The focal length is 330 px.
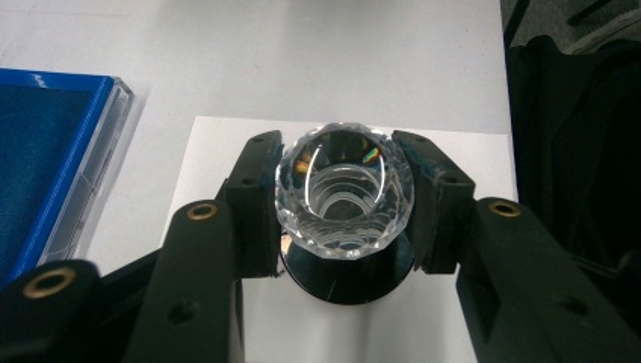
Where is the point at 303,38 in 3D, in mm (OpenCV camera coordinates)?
(-10, -77, 176)

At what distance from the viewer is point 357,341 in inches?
4.82

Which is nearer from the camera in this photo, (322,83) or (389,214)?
(389,214)

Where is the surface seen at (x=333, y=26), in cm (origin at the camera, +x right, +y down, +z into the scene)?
(0.7, -8.4, 17.7)

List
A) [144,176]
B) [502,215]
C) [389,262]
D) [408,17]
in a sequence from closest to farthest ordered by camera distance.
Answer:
[502,215], [389,262], [144,176], [408,17]

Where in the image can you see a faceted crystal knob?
[343,198]

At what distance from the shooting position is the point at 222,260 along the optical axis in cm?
6.3

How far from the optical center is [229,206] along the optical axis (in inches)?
3.16

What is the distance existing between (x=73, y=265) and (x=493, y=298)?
85 millimetres

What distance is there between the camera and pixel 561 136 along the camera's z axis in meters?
0.20

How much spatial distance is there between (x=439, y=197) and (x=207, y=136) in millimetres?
118

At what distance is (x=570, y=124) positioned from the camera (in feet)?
0.66

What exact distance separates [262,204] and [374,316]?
73mm

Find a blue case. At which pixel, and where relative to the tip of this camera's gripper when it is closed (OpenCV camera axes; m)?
(46, 162), offset (-0.126, -0.004, 0.035)

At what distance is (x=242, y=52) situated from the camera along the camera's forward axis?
176mm

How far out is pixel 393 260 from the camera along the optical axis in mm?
104

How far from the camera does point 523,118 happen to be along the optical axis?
9.01 inches

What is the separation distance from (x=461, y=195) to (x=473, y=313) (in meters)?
0.03

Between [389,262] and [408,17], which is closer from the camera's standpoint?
[389,262]
